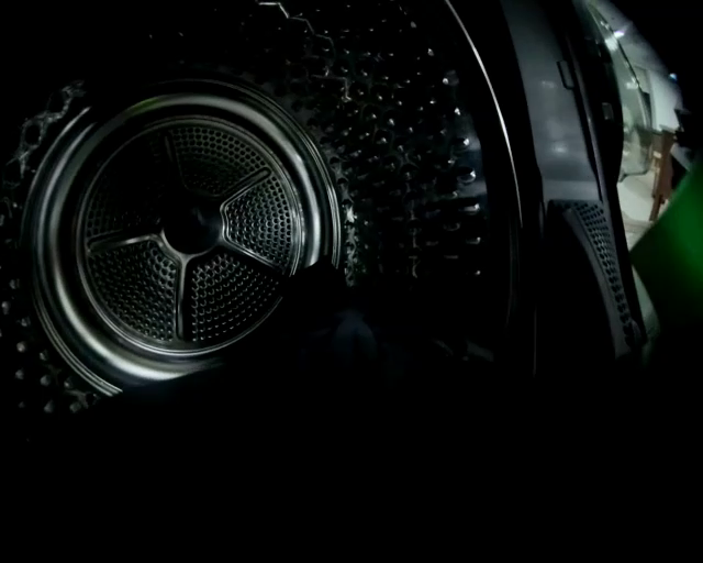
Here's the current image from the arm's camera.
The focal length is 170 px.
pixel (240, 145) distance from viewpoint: 22.2 centimeters
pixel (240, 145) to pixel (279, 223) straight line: 17.3 centimeters
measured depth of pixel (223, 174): 21.6 centimeters
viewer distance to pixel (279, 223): 31.1 centimeters
